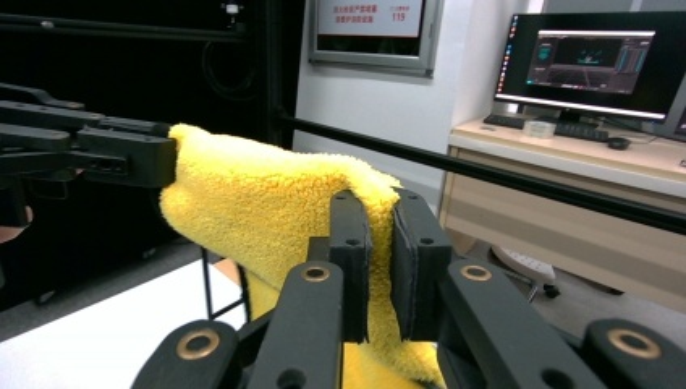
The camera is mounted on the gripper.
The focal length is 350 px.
1. Work out how far pixel (x=70, y=146) is from the camera's viewpoint. In centimeters, please. Answer in JSON.
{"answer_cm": 15.8}
2. Tell me the distance between pixel (x=410, y=316) and pixel (x=515, y=224). In centimeters, please. Answer in JSON.
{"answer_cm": 138.9}
3. Which is further into the scene, pixel (x=311, y=177) or pixel (x=303, y=128)? Answer in JSON.
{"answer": "pixel (x=303, y=128)"}
4. Pick the nearer of pixel (x=515, y=224) and pixel (x=410, y=316). Answer in JSON.
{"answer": "pixel (x=410, y=316)"}
